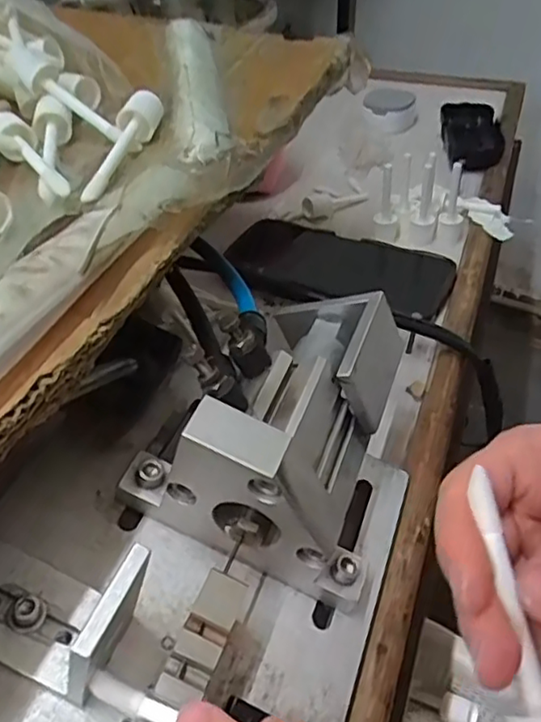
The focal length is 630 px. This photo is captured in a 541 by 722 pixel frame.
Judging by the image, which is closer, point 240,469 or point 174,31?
point 240,469

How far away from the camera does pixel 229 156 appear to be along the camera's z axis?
288 millimetres

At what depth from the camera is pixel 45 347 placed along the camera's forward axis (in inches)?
8.42

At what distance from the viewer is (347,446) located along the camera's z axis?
271mm

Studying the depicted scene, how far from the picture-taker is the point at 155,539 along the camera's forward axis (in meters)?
0.264

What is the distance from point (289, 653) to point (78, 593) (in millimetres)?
85

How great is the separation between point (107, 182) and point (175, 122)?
55 millimetres

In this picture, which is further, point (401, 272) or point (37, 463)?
point (401, 272)

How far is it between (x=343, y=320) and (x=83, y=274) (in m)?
0.135

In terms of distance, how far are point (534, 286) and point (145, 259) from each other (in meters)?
1.439

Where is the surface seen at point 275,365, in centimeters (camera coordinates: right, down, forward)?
(0.2, 0.2, 26.4)

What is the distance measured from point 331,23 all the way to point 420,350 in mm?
1089

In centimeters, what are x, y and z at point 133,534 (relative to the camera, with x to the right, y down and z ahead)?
(-5.7, 7.2, 26.2)

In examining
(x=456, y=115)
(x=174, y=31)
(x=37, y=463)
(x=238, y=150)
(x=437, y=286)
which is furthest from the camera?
(x=456, y=115)

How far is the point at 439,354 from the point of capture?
0.399 metres

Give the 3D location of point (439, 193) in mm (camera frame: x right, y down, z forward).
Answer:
(144, -143, 530)

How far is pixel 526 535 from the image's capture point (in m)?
0.209

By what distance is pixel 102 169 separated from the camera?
0.290 meters

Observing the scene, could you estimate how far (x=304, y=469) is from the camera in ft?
0.774

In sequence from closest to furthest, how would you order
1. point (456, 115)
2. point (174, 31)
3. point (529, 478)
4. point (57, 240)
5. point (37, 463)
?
point (529, 478) → point (57, 240) → point (37, 463) → point (174, 31) → point (456, 115)

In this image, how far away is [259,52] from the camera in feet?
1.270

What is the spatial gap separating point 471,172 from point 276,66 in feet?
0.949

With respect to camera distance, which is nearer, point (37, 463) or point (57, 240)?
point (57, 240)
